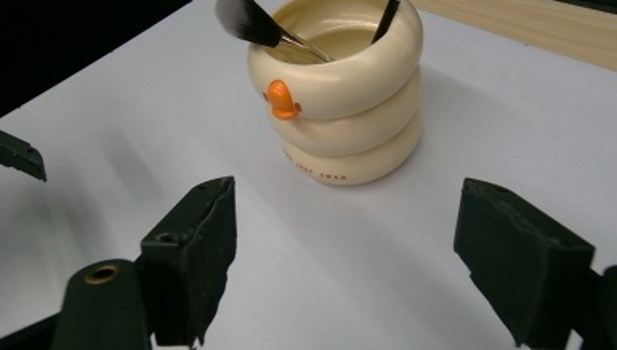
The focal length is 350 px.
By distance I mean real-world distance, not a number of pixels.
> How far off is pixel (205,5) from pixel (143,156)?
Around 263 millimeters
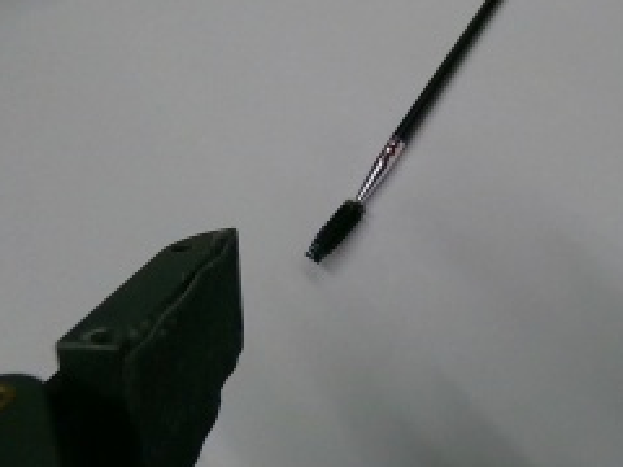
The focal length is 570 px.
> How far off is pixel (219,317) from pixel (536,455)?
Around 90 millimeters
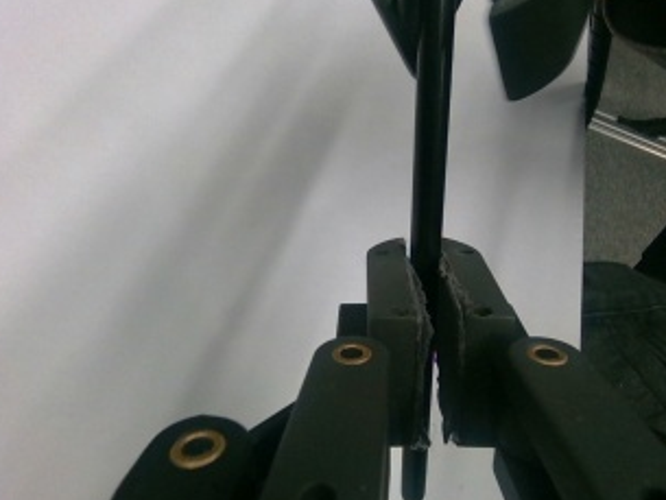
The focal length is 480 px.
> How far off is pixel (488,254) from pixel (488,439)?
Around 150 millimeters
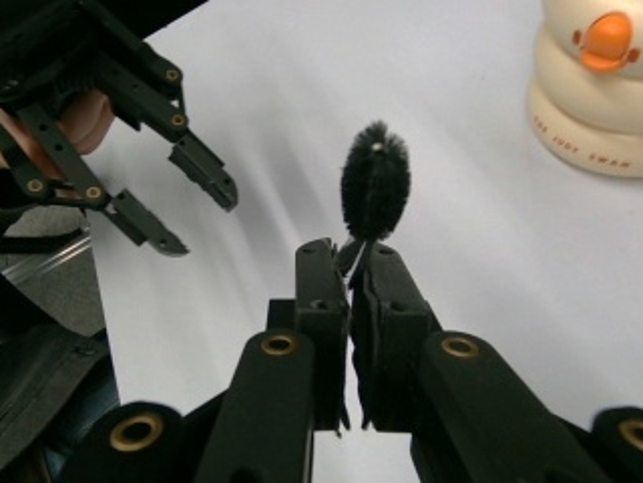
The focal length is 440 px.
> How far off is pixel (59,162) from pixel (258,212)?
Around 135 millimeters
